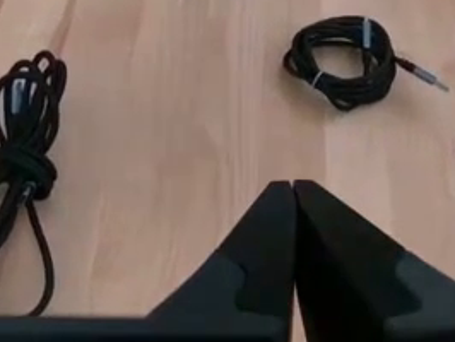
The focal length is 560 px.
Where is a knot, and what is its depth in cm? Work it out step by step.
Location: (21, 161)
Edge pixels: (2, 146), (52, 186)
Apparent size = sqrt((52 - 2)^2 + (186 - 146)^2) = 64 px
Real size ≈ 3.4 cm
Depth = focal length * real size / apparent size = 560 * 3.4 / 64 = 29.8 cm
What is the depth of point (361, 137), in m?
0.393
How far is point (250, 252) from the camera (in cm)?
7.3
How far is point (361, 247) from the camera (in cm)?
7.5
